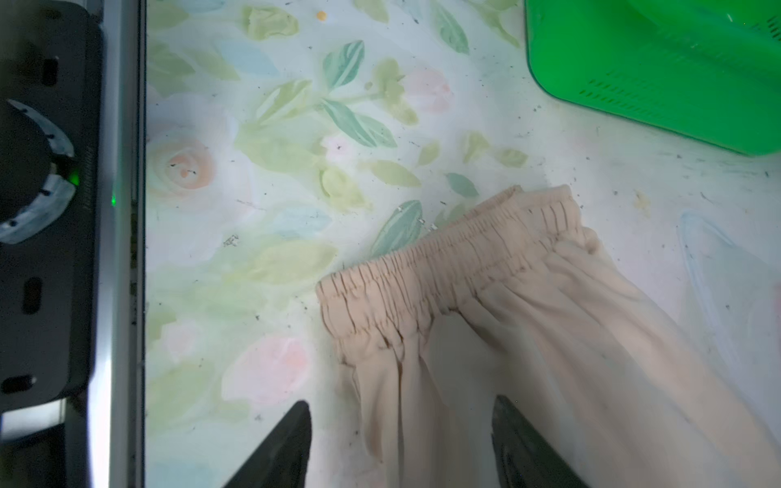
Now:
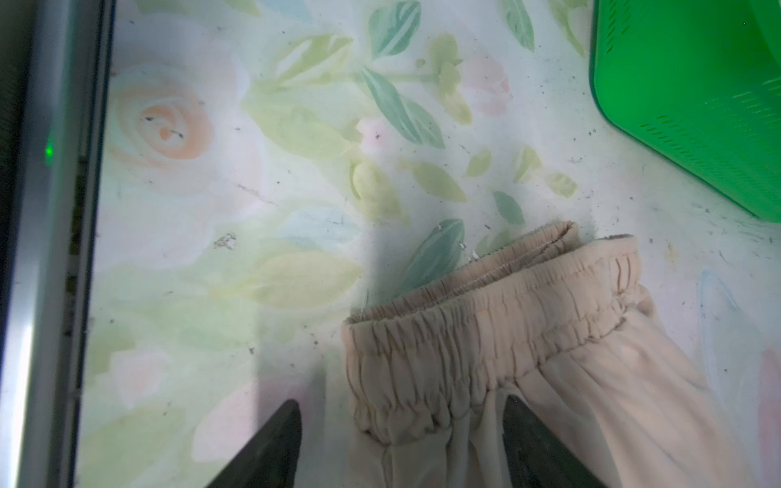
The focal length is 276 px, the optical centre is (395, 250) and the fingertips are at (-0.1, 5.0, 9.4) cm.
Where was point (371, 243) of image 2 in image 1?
[342, 228]
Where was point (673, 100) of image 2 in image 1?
[595, 65]
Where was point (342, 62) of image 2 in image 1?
[305, 98]
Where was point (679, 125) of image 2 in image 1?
[612, 85]
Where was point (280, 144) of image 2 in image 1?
[264, 166]
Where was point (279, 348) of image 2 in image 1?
[278, 314]
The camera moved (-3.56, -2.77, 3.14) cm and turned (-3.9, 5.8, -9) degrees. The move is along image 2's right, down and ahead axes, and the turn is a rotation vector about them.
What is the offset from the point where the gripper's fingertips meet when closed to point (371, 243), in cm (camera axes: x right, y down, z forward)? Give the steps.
Same point in image 1: (342, 228)
Lens distortion: small
Corrected for the turn = (342, 228) rotated by (3.9, -5.8, 9) degrees = (318, 198)
Disparity in x = 318 - 371 = -53 px
Pixels from centre = 318 - 395 = -77 px
Depth = (focal length × move right - pixels from centre × move ahead) / disparity = (276 × (-3.56) - (-77) × 3.14) / (-53) = (-982.56 - (-241.78)) / (-53) = -740.78 / (-53) = 14.0 cm
Right of the camera = (x - centre x) × depth / focal length = (371 - 395) × 14.0 / 276 = -1.2 cm
Down from the camera = (y - centre y) × depth / focal length = (243 - 250) × 14.0 / 276 = -0.4 cm
Offset = (right, down, depth) - fingertips = (-1.2, -0.4, 14.0) - (-0.1, 5.0, 9.4) = (-1.1, -5.4, 4.6) cm
Between the fingers? no
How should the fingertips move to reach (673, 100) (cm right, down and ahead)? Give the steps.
Same point in image 1: (595, 65)
Lens distortion: small
Corrected for the turn = (595, 65) rotated by (3.9, -5.8, 9) degrees = (589, 82)
Disparity in x = 589 - 673 = -84 px
Pixels from centre = 589 - 395 = 194 px
Depth = (focal length × move right - pixels from centre × move ahead) / disparity = (276 × (-3.56) - 194 × 3.14) / (-84) = (-982.56 - 609.16) / (-84) = -1591.72 / (-84) = 18.9 cm
Right of the camera ≈ 19.1 cm
Down from the camera ≈ -9.8 cm
Offset = (right, down, depth) - fingertips = (19.1, -9.8, 18.9) - (-0.1, 5.0, 9.4) = (19.2, -14.8, 9.5) cm
Between the fingers? no
